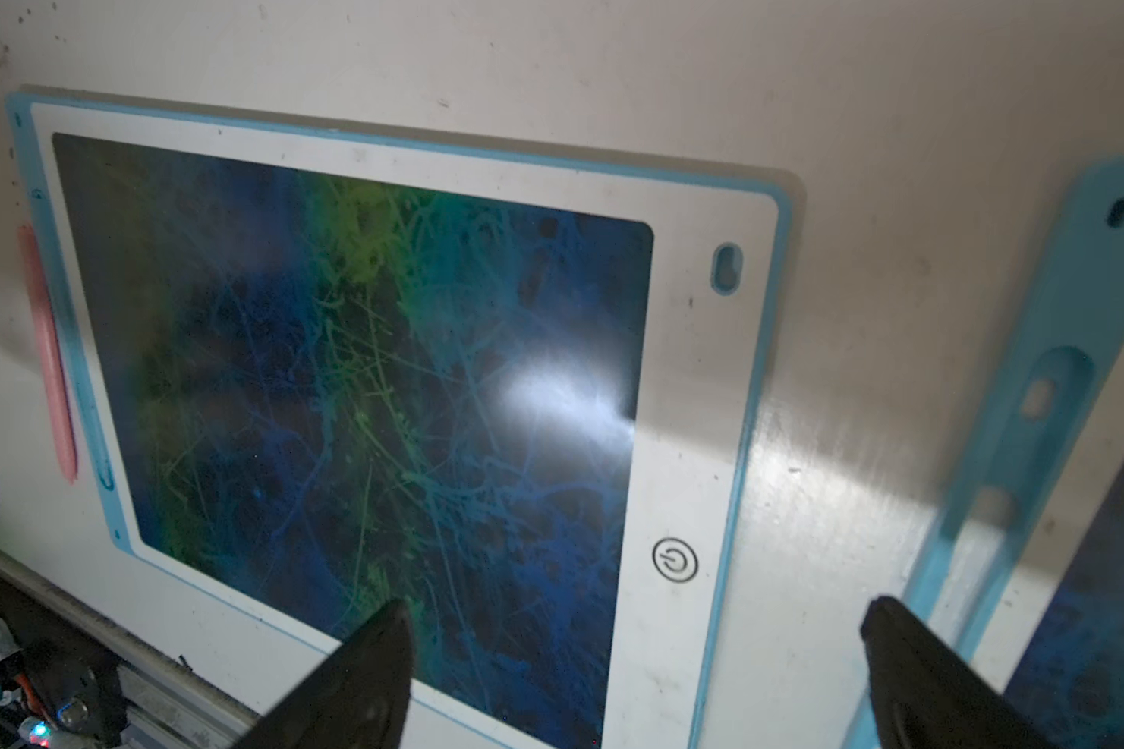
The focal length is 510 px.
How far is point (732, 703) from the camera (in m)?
0.151
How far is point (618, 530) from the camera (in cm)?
14.8
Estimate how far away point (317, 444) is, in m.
0.182
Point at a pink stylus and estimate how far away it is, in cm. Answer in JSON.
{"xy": [37, 288], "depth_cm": 21.4}
